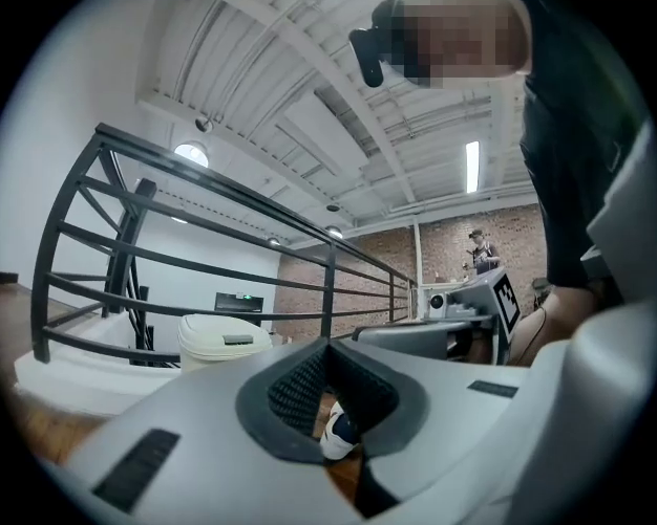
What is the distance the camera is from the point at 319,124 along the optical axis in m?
1.81

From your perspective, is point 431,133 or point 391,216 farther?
point 391,216

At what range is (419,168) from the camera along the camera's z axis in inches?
107.10

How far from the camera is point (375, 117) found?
5.874 feet

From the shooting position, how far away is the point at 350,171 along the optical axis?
267.3cm

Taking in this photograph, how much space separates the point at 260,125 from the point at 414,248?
170.85 inches

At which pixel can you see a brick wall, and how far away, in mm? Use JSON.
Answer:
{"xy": [448, 244], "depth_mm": 3276}

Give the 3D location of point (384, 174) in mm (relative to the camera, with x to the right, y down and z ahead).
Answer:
(1208, -1889, 3035)

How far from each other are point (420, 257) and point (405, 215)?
1172 mm

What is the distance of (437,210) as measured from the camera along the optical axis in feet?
11.28

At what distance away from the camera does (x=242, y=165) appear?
2.97 metres

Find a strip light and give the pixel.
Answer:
(472,166)

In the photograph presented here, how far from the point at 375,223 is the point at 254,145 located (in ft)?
11.81

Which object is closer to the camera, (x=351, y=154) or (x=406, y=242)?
(x=351, y=154)

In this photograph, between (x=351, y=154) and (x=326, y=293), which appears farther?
(x=351, y=154)

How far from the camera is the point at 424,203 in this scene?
3235mm

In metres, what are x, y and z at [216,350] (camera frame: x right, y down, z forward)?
(-0.237, 0.190, 0.273)

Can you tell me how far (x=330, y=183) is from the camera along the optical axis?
3586mm

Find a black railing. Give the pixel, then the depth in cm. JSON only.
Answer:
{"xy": [330, 297], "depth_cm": 115.8}

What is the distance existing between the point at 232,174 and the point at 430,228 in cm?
513.5
